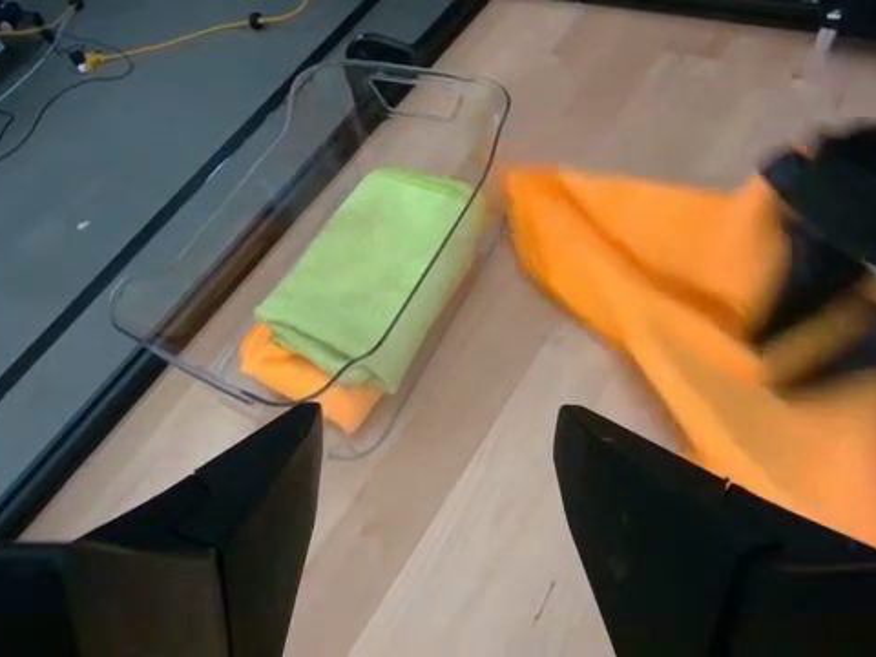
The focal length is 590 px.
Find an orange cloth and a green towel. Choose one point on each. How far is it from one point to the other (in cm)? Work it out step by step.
Orange cloth: pixel (657, 256), depth: about 38.5 cm
Green towel: pixel (329, 311), depth: about 37.8 cm
Difference in the image plane: about 21.7 cm
Depth difference = 38.5 - 37.8 = 0.7 cm
Distance = sqrt(difference in the image plane^2 + depth difference^2) = sqrt(21.7^2 + 0.7^2) = 21.7 cm
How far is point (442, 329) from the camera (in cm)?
41.4
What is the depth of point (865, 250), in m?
0.25
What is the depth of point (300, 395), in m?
0.38
